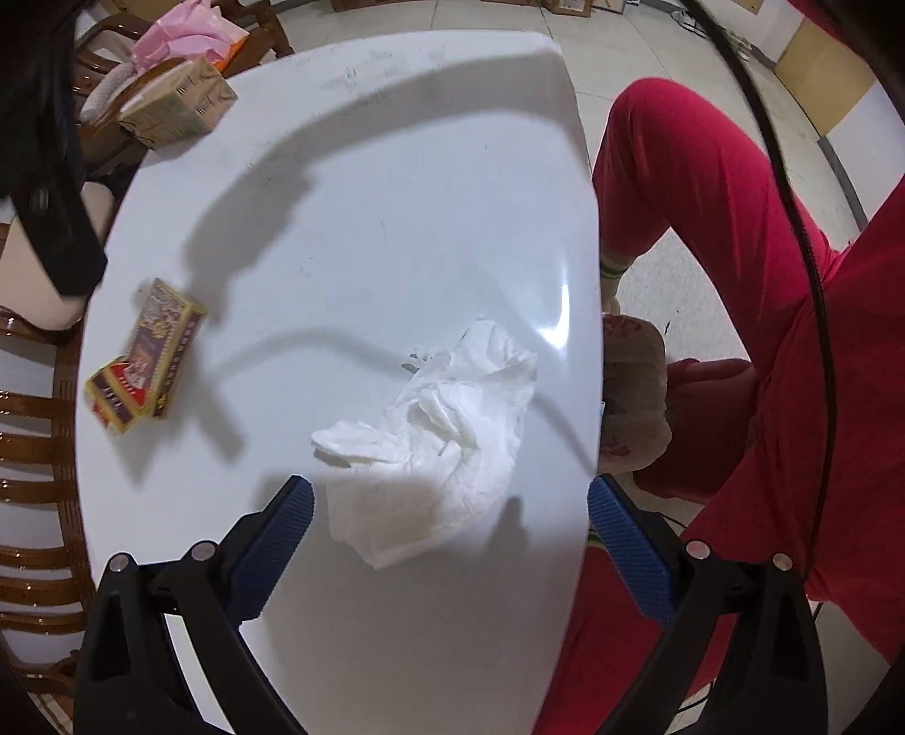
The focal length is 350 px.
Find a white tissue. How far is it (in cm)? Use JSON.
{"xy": [435, 463], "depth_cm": 14.5}
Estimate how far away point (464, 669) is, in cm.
16.0
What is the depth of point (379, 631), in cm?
16.5
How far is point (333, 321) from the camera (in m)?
0.18
